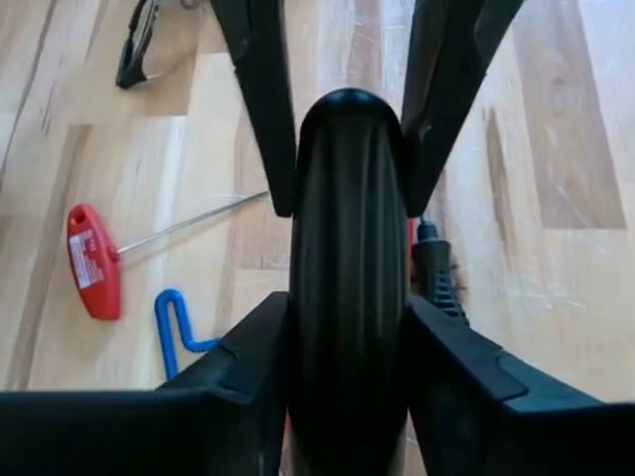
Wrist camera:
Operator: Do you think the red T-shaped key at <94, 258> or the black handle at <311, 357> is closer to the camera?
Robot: The black handle
